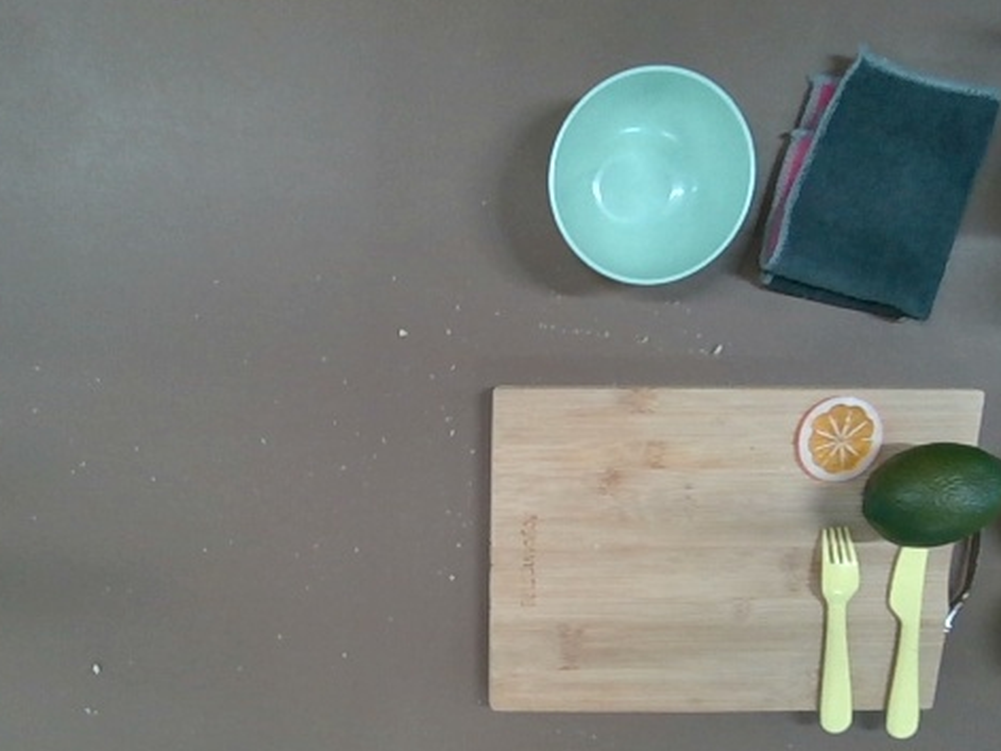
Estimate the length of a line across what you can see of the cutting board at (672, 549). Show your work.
True span ≈ 28.1 cm
Edge pixels: (491, 549), (895, 549)
Apparent span = 895 − 491 = 404 px
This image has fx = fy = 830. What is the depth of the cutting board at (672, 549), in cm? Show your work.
Distance = focal length × true span / apparent span = 830 × 28.1 / 404 = 57.7 cm
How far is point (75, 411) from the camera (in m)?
0.567
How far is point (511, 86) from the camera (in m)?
0.511
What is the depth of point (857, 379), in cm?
55.3
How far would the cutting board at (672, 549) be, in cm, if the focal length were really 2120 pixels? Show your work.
Distance = focal length × true span / apparent span = 2120 × 28.1 / 404 = 147.5 cm
